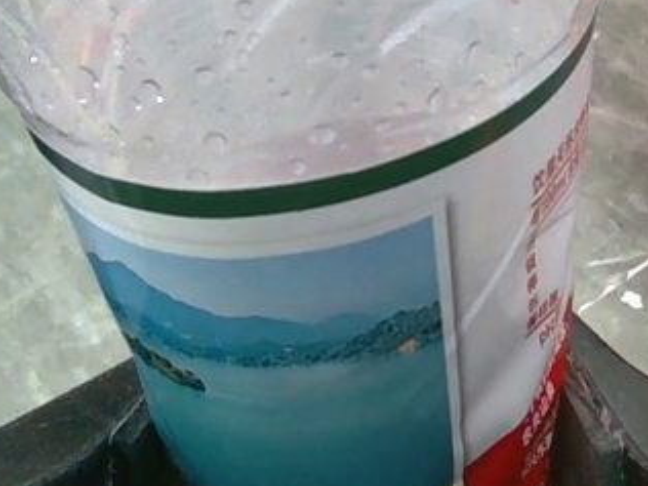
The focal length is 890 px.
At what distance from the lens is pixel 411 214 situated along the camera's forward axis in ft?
0.225

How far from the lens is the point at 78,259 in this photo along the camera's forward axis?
0.397 meters

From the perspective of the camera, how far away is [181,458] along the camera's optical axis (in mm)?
94

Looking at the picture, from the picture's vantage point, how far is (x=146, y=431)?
93mm

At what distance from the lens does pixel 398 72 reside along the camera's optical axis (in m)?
0.065

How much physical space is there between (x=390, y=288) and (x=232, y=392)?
0.018 meters

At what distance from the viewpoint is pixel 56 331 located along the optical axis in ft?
1.267

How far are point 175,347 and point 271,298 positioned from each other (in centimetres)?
1.2

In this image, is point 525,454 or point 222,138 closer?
point 222,138

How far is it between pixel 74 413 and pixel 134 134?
0.134 feet

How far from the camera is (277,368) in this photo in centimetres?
7.7

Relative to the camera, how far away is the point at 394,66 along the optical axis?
6.4 centimetres

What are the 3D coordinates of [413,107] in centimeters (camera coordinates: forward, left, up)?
(6.5, -0.7, 1.0)

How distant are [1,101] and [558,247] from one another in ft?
1.316

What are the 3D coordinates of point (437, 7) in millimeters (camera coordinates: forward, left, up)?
(64, -8, 17)

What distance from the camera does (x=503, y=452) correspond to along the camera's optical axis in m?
0.092

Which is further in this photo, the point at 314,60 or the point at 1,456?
the point at 1,456

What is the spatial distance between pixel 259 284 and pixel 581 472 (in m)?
0.039

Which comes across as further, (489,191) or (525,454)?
(525,454)

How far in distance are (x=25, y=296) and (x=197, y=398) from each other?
333mm

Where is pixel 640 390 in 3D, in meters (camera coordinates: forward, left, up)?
(0.096, -0.035, -0.016)
